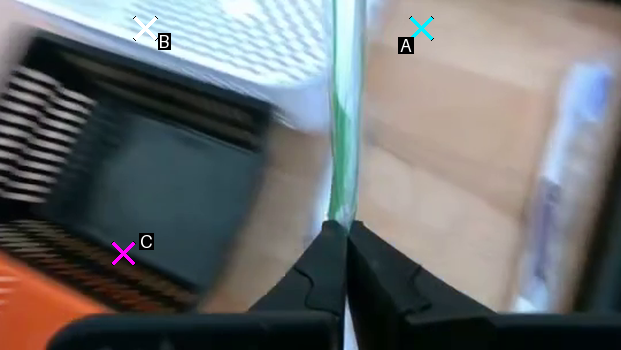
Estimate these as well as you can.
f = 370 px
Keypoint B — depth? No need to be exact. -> Approx. 240 millimeters
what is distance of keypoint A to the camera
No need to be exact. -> Approx. 219 millimeters
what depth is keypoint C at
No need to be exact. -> Approx. 212 millimeters
